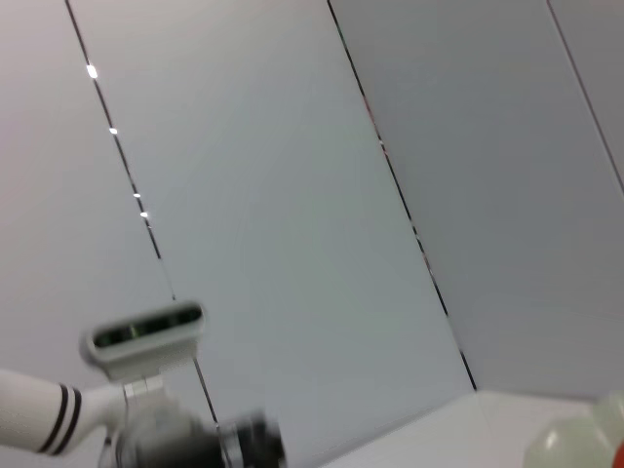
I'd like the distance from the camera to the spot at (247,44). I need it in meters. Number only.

0.971

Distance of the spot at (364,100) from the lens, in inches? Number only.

40.0

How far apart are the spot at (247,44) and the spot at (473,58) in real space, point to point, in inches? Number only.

15.3

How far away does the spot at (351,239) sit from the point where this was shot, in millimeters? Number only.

974

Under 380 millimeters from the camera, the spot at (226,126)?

No.

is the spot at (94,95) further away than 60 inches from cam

No.

